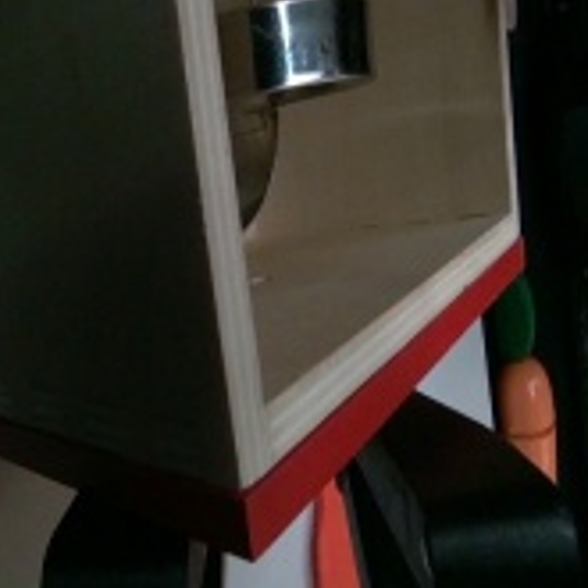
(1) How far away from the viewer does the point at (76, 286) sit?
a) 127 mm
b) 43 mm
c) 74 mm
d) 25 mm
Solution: c
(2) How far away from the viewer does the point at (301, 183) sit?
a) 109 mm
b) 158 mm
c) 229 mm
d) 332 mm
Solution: b
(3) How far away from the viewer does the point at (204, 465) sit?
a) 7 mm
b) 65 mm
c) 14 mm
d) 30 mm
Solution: b
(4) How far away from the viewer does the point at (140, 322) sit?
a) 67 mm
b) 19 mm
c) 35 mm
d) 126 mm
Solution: a
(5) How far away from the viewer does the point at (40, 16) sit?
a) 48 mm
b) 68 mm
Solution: b
